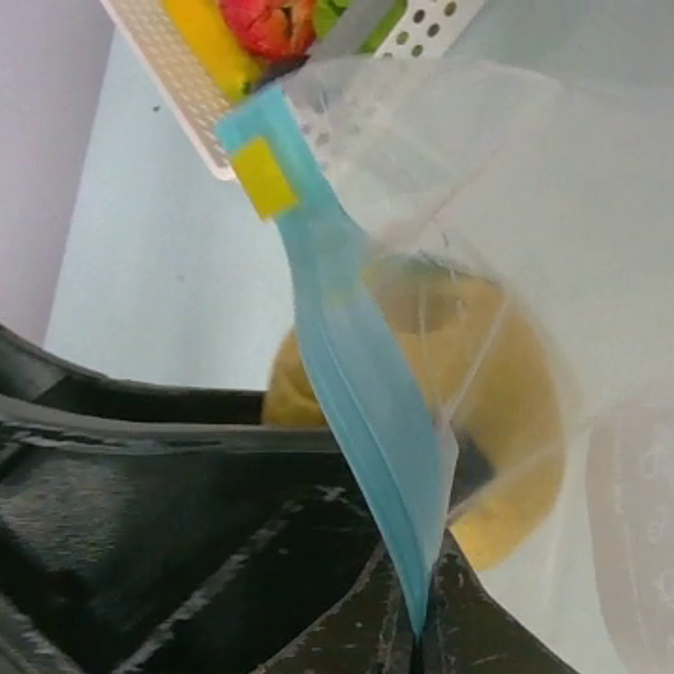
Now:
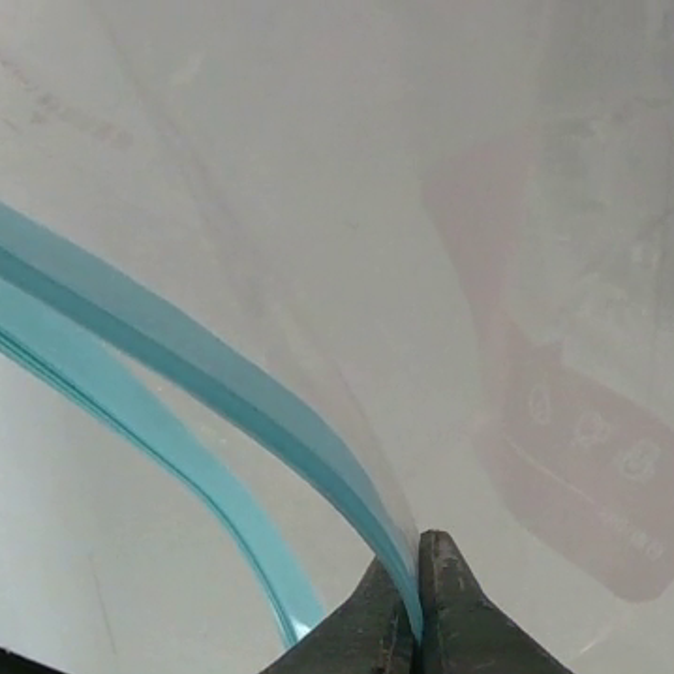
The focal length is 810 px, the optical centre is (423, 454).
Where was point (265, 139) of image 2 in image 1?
[601, 257]
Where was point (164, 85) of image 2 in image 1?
[520, 215]
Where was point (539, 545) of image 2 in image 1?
out of view
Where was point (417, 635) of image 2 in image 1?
on the gripper
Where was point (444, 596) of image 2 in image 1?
on the gripper
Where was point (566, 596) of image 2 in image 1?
out of view
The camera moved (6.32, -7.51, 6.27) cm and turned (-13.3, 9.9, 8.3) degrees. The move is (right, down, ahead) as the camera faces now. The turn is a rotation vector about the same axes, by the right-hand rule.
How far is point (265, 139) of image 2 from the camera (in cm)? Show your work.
Match in image 1: (601, 257)
Lens distortion: small
With the camera's turn undone = (601, 257) rotated by (13.3, -9.9, -8.3) degrees = (421, 33)
Disparity in x = 421 - 265 = 156 px
Pixels from centre = 421 - 423 = -2 px
Depth = (focal length * move right - pixels from centre * move ahead) / disparity = (810 * 6.32 - (-2) * 6.27) / 156 = (5119.2 - (-12.54)) / 156 = 5131.74 / 156 = 32.9 cm
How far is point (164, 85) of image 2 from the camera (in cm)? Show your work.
Match in image 1: (520, 215)
Lens distortion: small
With the camera's turn undone = (520, 215) rotated by (13.3, -9.9, -8.3) degrees = (328, -10)
Disparity in x = 328 - 164 = 164 px
Pixels from centre = 328 - 423 = -95 px
Depth = (focal length * move right - pixels from centre * move ahead) / disparity = (810 * 6.32 - (-95) * 6.27) / 164 = (5119.2 - (-595.65)) / 164 = 5714.85 / 164 = 34.8 cm
